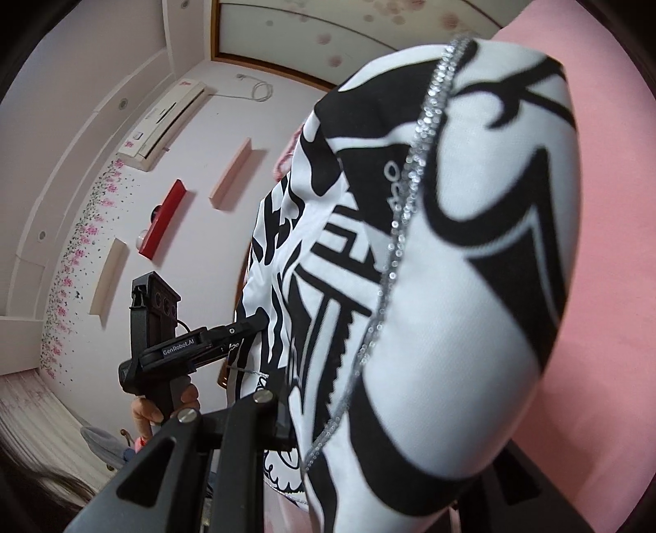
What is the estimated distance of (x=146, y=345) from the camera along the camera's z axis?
0.816ft

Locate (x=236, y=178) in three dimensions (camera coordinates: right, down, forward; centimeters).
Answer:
(-61.4, -68.7, 149.6)

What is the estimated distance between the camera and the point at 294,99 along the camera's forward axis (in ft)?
5.619

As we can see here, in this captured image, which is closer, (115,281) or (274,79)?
(115,281)

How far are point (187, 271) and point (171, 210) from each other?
1.341 ft

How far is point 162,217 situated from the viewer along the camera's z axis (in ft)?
4.117

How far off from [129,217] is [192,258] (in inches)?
22.54

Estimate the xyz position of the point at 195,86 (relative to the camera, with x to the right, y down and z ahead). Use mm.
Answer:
(-1037, -1520, 1304)

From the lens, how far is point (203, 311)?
52.80 inches

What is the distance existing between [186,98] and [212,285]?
146.3 centimetres

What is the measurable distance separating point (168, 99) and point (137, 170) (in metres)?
0.591

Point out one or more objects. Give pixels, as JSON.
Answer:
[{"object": "garment", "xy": [471, 308]}]

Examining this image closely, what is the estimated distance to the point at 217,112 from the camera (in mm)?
1503

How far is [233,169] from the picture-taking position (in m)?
1.433

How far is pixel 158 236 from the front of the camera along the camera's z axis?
1.282 m

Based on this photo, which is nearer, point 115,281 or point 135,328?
point 135,328

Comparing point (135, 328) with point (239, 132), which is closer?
point (135, 328)

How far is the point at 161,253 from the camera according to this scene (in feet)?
4.271
